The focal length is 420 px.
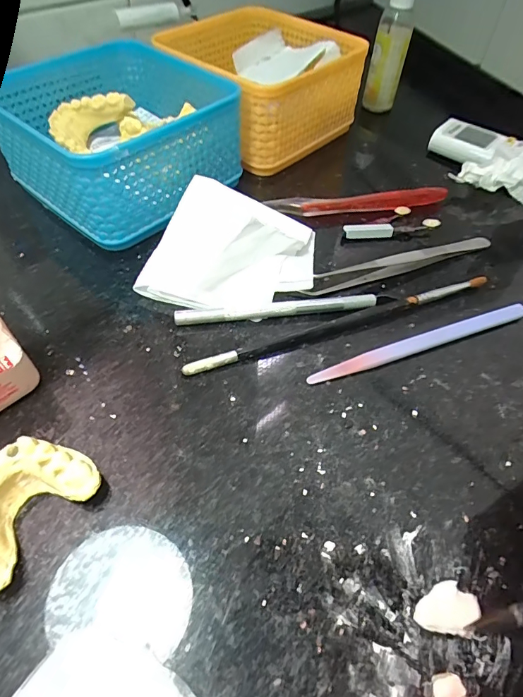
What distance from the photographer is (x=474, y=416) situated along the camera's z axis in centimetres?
20.5

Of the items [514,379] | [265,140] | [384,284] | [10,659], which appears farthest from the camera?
[265,140]

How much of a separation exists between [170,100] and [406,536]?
0.339m

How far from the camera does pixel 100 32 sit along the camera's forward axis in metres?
0.372

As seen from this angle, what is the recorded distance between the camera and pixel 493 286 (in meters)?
0.260

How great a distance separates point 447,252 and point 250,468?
19.0 cm

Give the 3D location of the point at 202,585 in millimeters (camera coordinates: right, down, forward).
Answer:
(-22, 90, 158)

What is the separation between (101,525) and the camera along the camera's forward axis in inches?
6.65

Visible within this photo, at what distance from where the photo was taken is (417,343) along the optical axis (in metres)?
0.229

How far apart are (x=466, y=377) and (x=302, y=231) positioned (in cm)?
13.4

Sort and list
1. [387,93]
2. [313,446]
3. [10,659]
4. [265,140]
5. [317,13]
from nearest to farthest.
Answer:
1. [10,659]
2. [313,446]
3. [265,140]
4. [387,93]
5. [317,13]

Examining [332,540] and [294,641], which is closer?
[294,641]

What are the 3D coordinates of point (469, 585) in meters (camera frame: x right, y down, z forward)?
(0.081, 0.092, 0.160)

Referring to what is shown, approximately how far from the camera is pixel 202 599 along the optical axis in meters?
0.155

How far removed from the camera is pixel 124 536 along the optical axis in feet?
0.548

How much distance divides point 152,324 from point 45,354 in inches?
2.24

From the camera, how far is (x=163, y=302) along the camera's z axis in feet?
0.797

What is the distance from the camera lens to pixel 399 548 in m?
0.168

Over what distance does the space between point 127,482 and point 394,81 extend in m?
0.440

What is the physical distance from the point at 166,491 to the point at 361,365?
11.5 centimetres

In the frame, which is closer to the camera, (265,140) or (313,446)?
(313,446)

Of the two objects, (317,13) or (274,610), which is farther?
(317,13)

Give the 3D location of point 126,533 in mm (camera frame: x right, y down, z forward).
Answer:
(-54, 75, 168)
